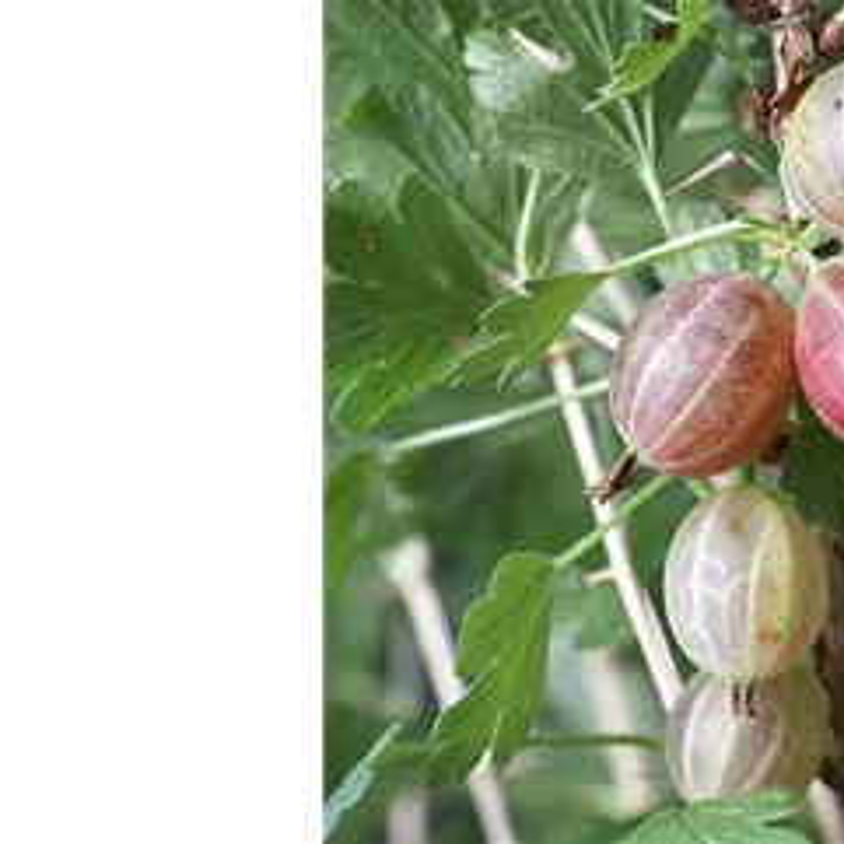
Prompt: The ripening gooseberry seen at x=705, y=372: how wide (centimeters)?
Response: 1.7 centimeters

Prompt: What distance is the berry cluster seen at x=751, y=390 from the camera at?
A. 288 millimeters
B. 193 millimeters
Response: A.

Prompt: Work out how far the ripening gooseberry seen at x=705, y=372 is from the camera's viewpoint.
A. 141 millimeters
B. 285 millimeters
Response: B.

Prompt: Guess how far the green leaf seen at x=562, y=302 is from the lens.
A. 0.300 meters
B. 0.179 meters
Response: A.

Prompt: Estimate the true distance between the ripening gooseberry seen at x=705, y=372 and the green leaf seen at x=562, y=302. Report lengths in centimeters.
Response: 2.2 centimeters

